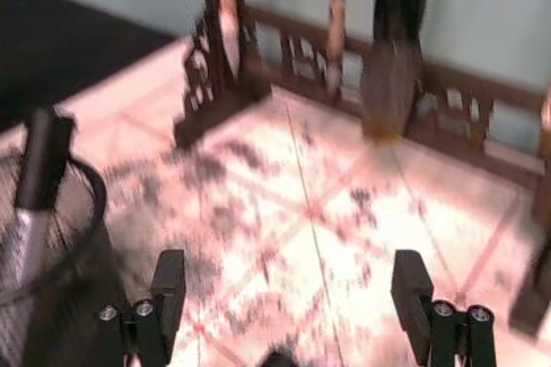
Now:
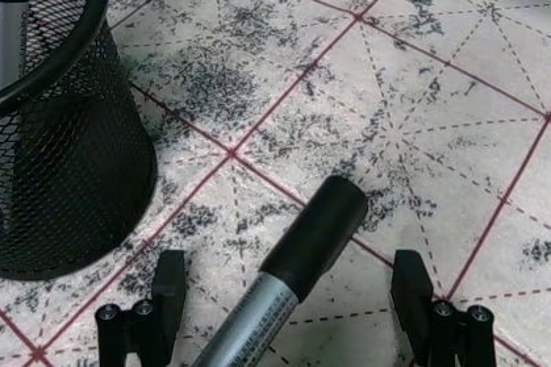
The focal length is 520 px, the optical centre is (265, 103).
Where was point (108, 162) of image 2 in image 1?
[97, 333]
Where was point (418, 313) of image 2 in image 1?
on the gripper
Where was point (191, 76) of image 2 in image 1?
hidden
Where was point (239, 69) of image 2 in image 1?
[212, 254]
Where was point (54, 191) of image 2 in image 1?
[53, 355]
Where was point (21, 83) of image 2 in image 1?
[42, 273]
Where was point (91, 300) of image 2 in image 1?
out of view
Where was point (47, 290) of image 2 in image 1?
out of view
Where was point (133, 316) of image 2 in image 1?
on the gripper
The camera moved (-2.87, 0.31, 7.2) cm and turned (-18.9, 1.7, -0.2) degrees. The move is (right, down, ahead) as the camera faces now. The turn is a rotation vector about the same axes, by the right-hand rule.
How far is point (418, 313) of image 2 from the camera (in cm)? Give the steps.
In image 1: it moves with the camera, so can't triangulate
Depth by eye ≈ 14.2 cm
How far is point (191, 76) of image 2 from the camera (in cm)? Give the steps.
In image 1: hidden, so can't triangulate
Depth by eye ≈ 24.7 cm
